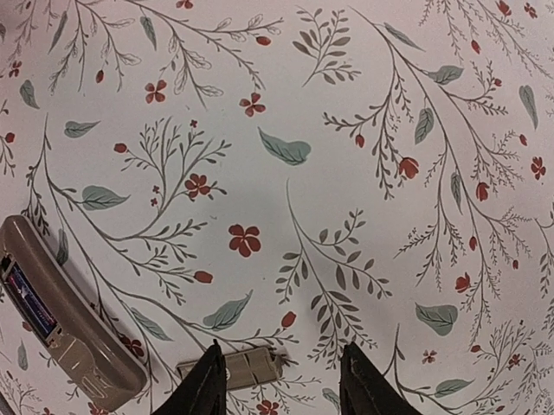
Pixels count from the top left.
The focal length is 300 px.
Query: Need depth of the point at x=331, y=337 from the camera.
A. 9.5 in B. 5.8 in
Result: B. 5.8 in
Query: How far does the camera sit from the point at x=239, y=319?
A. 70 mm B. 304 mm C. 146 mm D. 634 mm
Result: C. 146 mm
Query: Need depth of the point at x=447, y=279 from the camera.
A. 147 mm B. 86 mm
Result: A. 147 mm
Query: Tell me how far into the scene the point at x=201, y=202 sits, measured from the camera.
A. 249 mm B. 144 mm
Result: B. 144 mm
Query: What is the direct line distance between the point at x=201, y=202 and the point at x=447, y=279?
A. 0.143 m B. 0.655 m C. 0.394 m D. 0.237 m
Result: A. 0.143 m
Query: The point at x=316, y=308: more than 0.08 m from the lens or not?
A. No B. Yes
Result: B. Yes
